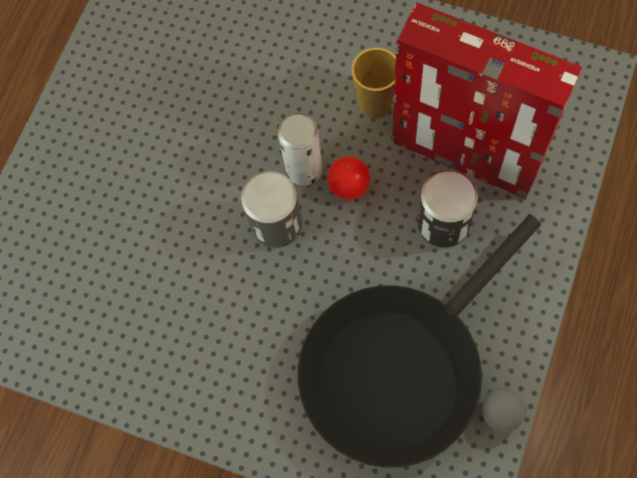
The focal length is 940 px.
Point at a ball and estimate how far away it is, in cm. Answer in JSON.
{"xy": [504, 409], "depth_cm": 118.6}
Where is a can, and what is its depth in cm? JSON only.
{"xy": [272, 209], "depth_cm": 123.7}
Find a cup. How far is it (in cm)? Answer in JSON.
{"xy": [374, 75], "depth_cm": 137.0}
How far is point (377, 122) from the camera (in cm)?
139.3
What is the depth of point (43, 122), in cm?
142.3
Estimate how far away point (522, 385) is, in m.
1.251
